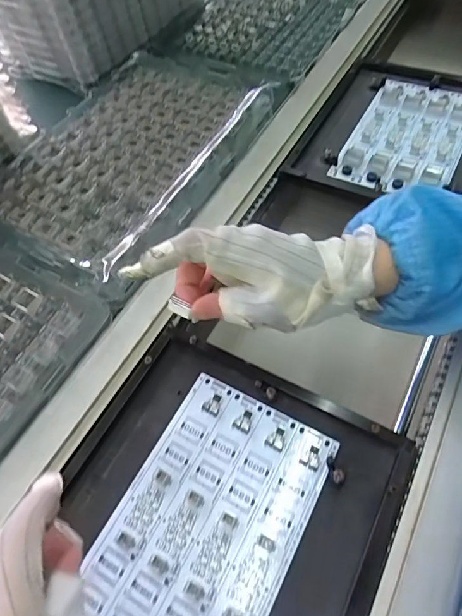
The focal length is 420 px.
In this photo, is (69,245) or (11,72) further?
(11,72)

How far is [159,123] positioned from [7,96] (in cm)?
18.5

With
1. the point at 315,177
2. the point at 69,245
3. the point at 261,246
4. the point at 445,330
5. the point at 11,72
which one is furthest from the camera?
the point at 11,72

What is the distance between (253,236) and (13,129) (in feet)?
1.38

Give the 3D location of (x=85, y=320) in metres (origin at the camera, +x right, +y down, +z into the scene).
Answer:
(-0.134, 0.011, 0.395)

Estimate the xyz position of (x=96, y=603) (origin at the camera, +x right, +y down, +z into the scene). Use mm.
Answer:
(-92, 203, 302)

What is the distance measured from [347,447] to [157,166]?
1.145ft

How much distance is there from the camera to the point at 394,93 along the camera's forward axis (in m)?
0.56

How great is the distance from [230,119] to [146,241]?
0.636 ft

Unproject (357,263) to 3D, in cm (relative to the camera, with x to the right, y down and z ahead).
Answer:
(8.6, -3.0, 28.4)

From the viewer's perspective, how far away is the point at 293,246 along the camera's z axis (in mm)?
281

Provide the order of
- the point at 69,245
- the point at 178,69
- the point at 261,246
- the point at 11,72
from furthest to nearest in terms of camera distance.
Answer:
the point at 11,72
the point at 178,69
the point at 69,245
the point at 261,246

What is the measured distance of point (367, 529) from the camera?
314 millimetres

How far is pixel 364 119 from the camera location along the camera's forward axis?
1.722 feet

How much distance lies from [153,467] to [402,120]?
0.49m

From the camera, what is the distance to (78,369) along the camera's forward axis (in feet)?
1.28

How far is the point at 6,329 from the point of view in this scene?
0.39 metres

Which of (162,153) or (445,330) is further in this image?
(162,153)

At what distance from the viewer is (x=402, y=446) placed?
0.32m

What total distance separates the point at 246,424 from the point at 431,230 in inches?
8.05

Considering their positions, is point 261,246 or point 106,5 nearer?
point 261,246

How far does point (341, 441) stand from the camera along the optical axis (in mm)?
334

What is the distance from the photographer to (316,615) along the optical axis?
0.957 ft
